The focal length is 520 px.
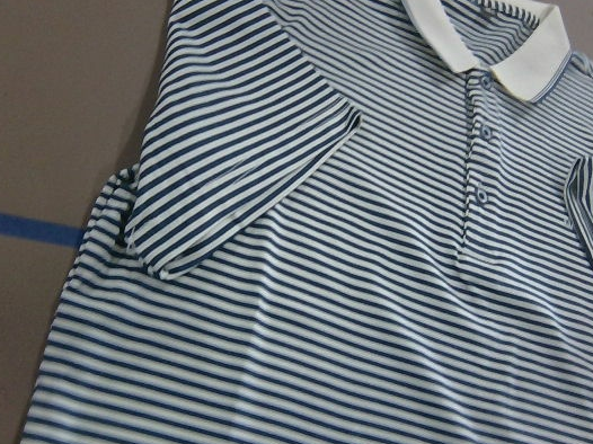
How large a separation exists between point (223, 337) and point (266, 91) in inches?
5.75

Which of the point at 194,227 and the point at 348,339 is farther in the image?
the point at 348,339

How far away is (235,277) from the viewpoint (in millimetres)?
266

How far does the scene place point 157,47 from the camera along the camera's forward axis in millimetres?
299

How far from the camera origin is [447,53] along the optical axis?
38.0 centimetres

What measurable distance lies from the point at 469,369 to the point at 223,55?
23.1 centimetres

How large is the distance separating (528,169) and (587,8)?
23.5 centimetres

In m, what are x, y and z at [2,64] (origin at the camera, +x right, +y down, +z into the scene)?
(-0.145, -0.078, 0.258)

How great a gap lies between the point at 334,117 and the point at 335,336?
0.133 m

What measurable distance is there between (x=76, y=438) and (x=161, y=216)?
0.102m

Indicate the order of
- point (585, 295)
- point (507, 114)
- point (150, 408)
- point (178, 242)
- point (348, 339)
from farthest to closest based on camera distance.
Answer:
1. point (507, 114)
2. point (585, 295)
3. point (348, 339)
4. point (178, 242)
5. point (150, 408)

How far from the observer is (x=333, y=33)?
0.357 metres

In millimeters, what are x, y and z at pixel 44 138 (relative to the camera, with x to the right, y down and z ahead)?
(-122, -41, 254)

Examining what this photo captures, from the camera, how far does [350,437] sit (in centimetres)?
26.2

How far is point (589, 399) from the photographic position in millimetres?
327

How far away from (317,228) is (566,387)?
0.186 m

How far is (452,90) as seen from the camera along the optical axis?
0.379 m

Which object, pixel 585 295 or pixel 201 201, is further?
pixel 585 295

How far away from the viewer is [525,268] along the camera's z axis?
1.137 ft

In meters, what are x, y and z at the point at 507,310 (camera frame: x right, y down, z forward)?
(0.132, 0.055, 0.328)

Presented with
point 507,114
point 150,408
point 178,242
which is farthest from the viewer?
point 507,114

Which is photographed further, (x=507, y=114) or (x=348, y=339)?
(x=507, y=114)

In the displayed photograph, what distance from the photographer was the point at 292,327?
26.9cm
